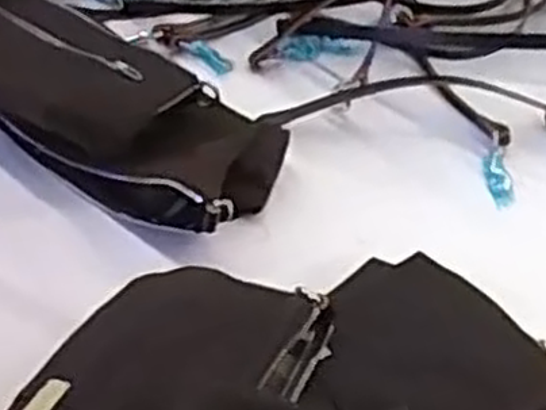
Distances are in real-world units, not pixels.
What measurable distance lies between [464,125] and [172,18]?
237 mm

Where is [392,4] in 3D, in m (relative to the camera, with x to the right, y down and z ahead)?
(0.090, -0.151, 0.743)

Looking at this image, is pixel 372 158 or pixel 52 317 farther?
pixel 372 158

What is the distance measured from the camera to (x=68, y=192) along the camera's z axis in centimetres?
61.9

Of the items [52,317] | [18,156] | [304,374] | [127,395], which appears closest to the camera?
[127,395]

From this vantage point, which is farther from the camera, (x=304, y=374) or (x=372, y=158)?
(x=372, y=158)

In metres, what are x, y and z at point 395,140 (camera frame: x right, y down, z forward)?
(0.086, -0.046, 0.701)

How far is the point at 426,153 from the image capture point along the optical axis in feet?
2.280

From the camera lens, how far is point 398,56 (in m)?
0.729

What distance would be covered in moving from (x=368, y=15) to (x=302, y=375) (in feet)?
1.127

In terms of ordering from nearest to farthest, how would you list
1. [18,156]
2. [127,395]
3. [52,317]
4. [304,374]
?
[127,395], [304,374], [52,317], [18,156]

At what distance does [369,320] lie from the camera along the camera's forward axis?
0.510m

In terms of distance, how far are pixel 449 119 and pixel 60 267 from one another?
304 mm

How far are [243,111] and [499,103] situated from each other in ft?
0.589

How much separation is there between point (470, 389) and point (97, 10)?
43.0 cm

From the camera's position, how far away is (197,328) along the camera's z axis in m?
0.467

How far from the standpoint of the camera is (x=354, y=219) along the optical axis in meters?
0.642

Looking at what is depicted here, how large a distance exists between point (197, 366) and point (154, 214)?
0.584 feet

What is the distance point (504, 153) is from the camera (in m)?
0.687

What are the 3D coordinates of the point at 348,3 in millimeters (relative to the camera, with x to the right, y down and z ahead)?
(55, -150, 730)

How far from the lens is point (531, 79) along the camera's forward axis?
2.500ft

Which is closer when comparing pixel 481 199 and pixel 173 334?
pixel 173 334

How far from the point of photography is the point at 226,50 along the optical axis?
2.439 ft
